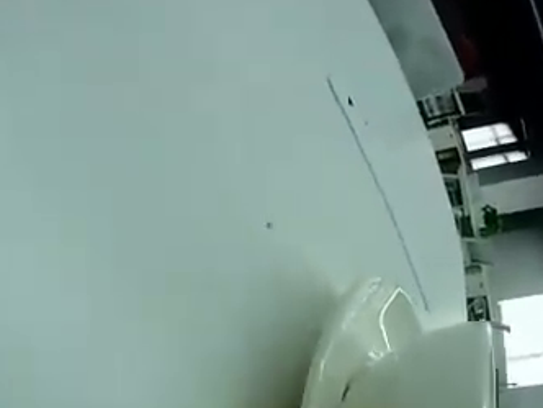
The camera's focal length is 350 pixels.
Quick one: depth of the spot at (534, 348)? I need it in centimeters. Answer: approx. 368.6 cm
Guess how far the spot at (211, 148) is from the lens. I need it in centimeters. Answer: approx. 13.6 cm
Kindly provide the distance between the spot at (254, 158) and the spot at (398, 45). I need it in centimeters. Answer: approx. 88.0 cm
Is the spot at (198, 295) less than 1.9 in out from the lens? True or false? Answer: false
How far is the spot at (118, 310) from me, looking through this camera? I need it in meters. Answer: approx. 0.085 m
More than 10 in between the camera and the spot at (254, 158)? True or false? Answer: false
